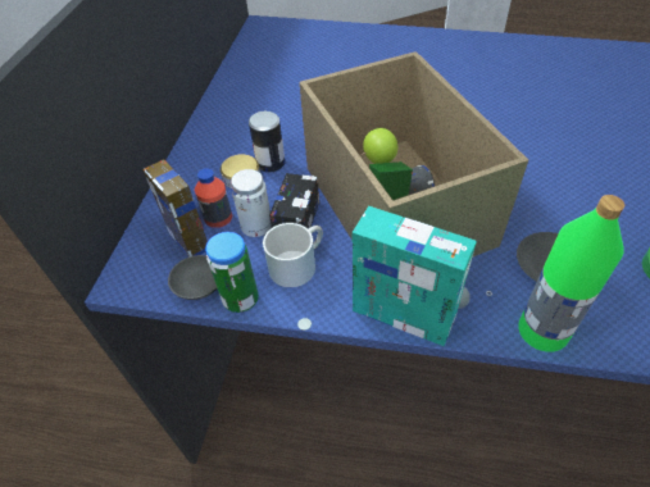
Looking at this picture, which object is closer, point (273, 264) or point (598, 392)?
point (273, 264)

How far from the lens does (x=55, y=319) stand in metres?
2.035

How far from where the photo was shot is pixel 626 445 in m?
1.603

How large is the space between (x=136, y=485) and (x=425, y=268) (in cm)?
133.2

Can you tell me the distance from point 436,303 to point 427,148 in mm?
468

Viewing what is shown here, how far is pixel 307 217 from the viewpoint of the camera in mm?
1025

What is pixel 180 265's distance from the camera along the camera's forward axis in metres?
0.995

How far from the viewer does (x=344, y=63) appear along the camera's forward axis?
1481 mm

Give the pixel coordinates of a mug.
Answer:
(290, 246)

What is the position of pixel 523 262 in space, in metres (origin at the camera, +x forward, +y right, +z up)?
(0.975, 0.380, -0.035)

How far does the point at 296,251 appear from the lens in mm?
1028

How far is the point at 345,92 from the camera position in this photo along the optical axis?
3.532ft

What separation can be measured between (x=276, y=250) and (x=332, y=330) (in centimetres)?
20.2

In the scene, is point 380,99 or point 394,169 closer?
point 394,169

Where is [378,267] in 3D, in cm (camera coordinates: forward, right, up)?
(80.4, 8.4, -3.7)

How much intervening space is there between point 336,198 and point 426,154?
259 millimetres

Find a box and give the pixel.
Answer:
(177, 208)

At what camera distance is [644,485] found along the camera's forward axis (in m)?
1.522

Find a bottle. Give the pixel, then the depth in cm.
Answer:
(213,199), 102.7 cm

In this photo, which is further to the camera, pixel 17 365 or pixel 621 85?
pixel 17 365
